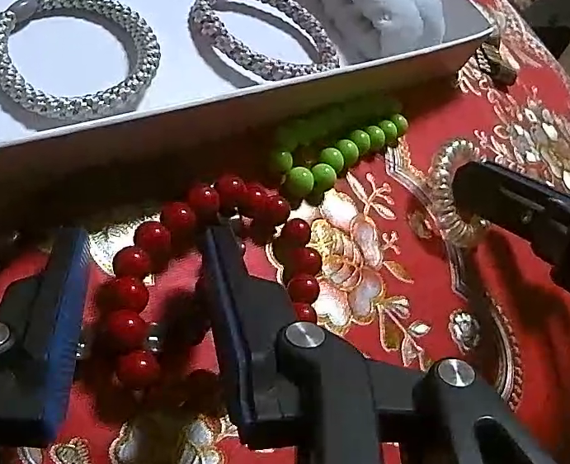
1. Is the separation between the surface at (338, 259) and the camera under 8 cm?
no
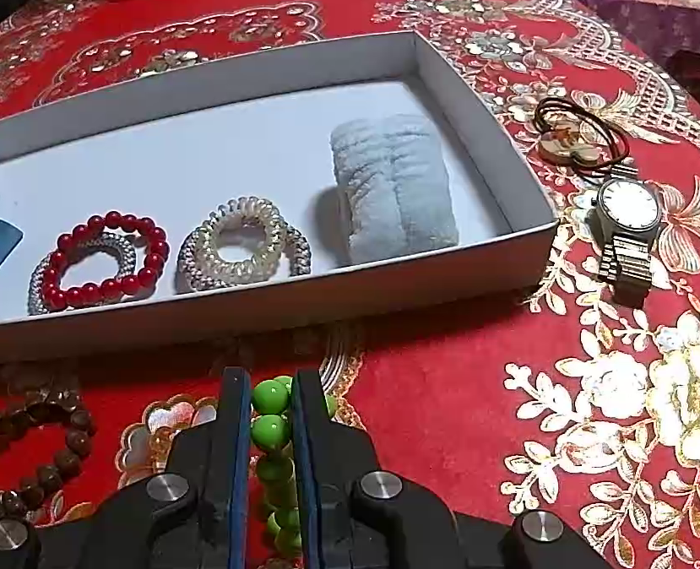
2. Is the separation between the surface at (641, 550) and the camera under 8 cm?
no
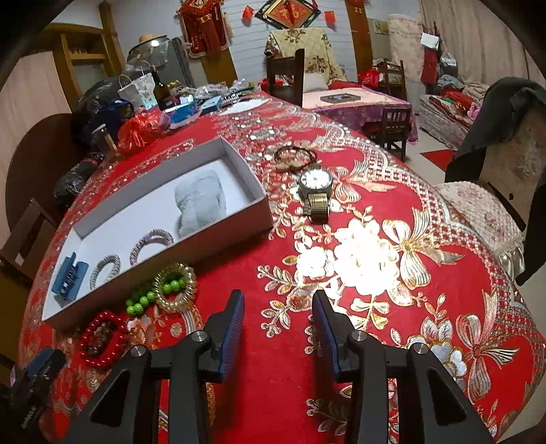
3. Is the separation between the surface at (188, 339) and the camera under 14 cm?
yes
